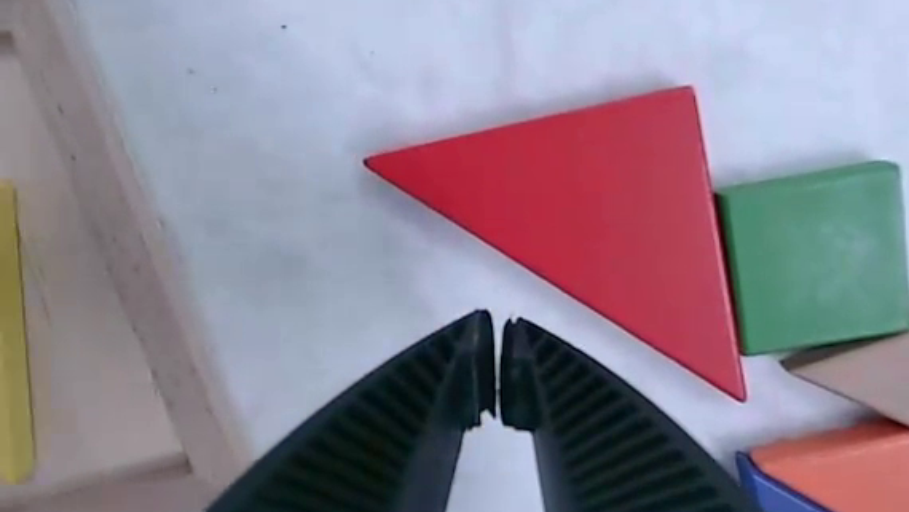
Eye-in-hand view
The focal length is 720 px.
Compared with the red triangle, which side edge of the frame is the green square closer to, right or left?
right
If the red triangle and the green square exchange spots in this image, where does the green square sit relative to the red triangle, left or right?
left
